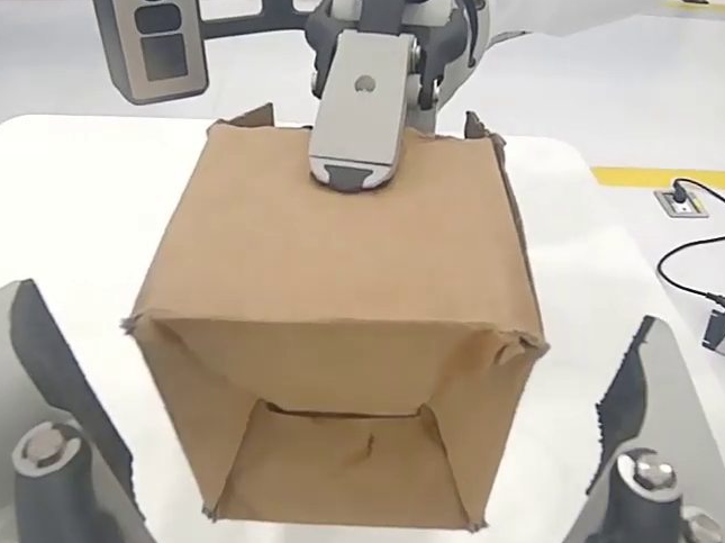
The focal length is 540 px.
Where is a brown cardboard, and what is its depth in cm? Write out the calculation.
Position in the image: (342, 358)
Edge pixels: (133, 308), (541, 329)
Span in the image = √((541 − 133)² + (329 − 308)²) = 409 px
Physical span ≈ 7.8 cm
Depth = focal length × physical span / span in the image = 540 × 7.8 / 409 = 10.3 cm
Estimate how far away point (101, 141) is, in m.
0.515
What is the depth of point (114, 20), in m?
0.191
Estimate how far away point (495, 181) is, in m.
0.132
